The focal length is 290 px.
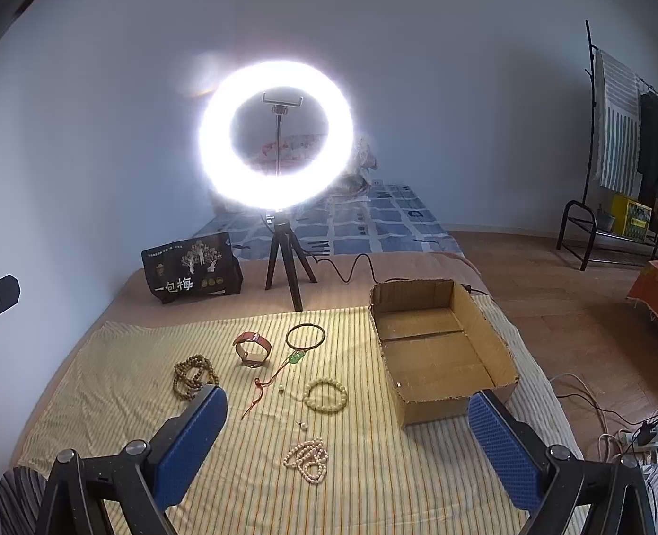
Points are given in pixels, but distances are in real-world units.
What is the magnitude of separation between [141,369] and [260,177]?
41.8cm

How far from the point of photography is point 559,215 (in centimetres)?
166.9

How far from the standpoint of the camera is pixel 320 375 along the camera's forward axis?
0.416 metres

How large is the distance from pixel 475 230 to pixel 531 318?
102.0 centimetres

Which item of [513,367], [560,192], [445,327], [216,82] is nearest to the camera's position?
[513,367]

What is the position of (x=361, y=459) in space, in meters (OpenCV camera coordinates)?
(0.036, 0.226, 0.289)

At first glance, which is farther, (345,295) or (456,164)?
(456,164)

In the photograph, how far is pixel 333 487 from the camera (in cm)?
25.7

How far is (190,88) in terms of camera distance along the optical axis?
101.2 cm

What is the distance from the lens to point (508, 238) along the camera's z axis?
1720 mm

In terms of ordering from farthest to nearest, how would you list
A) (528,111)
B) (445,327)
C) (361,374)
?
(528,111)
(445,327)
(361,374)

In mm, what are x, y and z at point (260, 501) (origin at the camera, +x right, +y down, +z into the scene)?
(-83, 259, 243)

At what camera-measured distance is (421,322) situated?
1.632ft

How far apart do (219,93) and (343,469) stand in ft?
1.905

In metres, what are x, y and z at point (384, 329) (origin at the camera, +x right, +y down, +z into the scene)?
(0.096, 0.107, 0.488)

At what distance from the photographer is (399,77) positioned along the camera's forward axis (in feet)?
4.727

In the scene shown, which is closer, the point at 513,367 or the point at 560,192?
the point at 513,367

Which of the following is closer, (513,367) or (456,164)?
(513,367)

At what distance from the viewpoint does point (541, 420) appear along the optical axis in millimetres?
286

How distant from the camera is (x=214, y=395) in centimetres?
9.3

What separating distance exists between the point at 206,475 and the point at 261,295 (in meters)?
0.422

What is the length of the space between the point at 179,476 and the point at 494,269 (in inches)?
62.34

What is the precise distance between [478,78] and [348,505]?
2042mm
